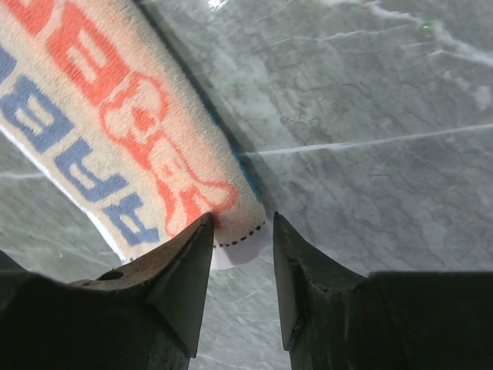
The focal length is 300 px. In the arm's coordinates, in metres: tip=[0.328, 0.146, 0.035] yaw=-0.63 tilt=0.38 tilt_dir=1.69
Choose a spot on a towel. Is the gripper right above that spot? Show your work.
Towel: pixel (100, 105)
Going straight down, the gripper lands at: (242, 218)
Offset right in the picture ≈ -0.076 m
Offset up in the picture ≈ 0.048 m
Picture right, in the arm's axes = (cos(yaw), sin(yaw)) = (cos(-0.63), sin(-0.63)) = (0.808, -0.589)
Picture up, in the arm's axes = (-sin(yaw), cos(yaw)) = (0.589, 0.808)
Move = offset right × picture right + offset up × picture up = -0.076 × (0.808, -0.589) + 0.048 × (0.589, 0.808) = (-0.033, 0.084) m
Goal = tip + move = (0.328, 0.146) + (-0.033, 0.084) = (0.295, 0.230) m
Distance to move = √((-0.033)² + 0.084²) = 0.090 m
Lined up (within 0.02 m)? 0.090 ≥ 0.02, so no
